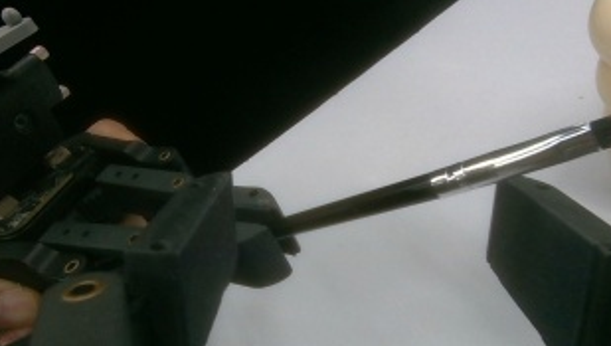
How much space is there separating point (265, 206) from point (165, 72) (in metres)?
0.883

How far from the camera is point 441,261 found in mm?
260

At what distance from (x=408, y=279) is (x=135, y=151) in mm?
174

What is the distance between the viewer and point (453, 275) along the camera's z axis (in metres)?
0.250

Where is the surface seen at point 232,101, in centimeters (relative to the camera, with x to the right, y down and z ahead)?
(-17.1, -16.7, 101.9)

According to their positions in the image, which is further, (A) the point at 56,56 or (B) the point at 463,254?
(A) the point at 56,56

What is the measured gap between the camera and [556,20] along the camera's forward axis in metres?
0.385

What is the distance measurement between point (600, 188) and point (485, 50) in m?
0.207

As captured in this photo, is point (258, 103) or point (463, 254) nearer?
point (463, 254)

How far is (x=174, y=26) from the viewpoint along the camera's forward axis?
91.7cm

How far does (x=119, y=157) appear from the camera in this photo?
18.7 cm

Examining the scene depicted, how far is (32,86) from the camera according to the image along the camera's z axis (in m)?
0.173

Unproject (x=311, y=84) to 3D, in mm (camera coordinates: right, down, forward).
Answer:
(16, -224, 1082)

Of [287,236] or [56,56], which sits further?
[56,56]

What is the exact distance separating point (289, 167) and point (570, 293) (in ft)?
1.183

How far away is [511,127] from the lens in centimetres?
31.4

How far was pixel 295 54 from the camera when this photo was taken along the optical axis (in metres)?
1.038

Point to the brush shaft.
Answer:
[457,174]
